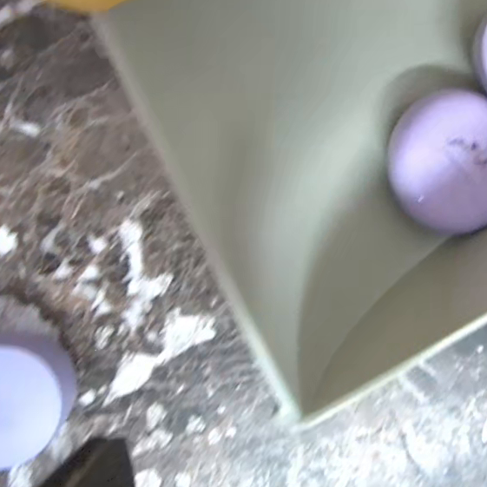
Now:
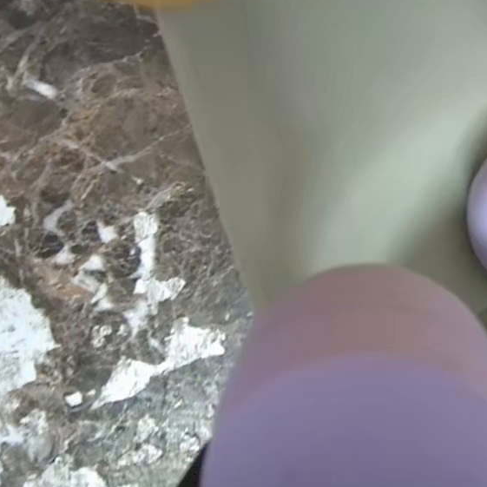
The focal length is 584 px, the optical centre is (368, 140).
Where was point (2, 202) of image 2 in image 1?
[4, 232]
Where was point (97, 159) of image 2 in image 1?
[81, 181]
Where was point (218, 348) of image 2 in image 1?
[209, 332]
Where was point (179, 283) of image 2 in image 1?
[166, 279]
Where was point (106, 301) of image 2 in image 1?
[104, 305]
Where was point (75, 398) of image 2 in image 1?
[88, 397]
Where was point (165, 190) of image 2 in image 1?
[143, 199]
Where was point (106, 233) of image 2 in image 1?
[97, 245]
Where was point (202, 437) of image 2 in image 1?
[205, 416]
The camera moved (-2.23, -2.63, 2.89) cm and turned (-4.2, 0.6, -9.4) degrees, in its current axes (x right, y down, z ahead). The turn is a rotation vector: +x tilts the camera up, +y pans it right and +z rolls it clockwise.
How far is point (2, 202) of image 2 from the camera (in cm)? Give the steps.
Same point in image 1: (4, 232)
Lens distortion: small, but non-square pixels can throw off triangulation
Estimated depth ≈ 19.5 cm
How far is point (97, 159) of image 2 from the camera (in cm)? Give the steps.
Same point in image 1: (81, 181)
Lens distortion: small
Corrected for the turn = (81, 181) rotated by (4.2, -0.6, 9.4) degrees = (74, 90)
Shift in y = 90 − 159 = -69 px
Pixels from centre = 90 − 140 = -50 px
Depth = (focal length × move down − pixels from centre × move ahead) / shift = (584 × (-2.63) − (-50) × 2.89) / (-69) = (-1535.92 − (-144.5)) / (-69) = -1391.42 / (-69) = 20.2 cm
